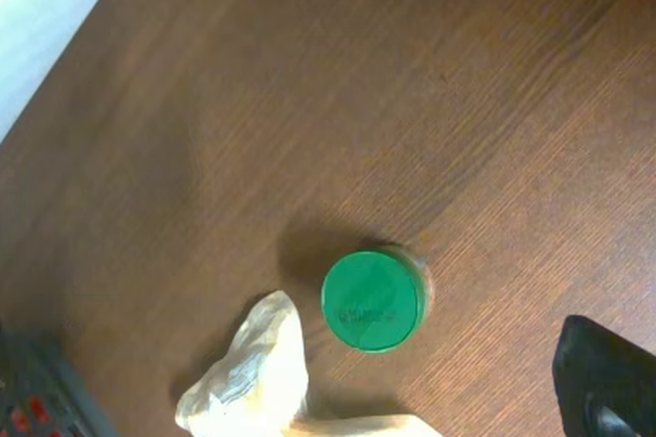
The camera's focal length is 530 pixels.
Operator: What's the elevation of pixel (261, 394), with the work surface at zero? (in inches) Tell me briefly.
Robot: It's 2.6 inches up.
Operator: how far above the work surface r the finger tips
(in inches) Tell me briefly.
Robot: The tips are 13.4 inches up.
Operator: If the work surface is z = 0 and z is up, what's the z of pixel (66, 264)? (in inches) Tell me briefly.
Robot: Its height is 0.0 inches.
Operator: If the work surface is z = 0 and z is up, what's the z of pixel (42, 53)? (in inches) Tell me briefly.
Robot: It's 0.8 inches up.
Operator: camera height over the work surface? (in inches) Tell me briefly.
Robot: It's 17.0 inches up.
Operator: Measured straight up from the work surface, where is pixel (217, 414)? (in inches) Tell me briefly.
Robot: Its height is 2.5 inches.
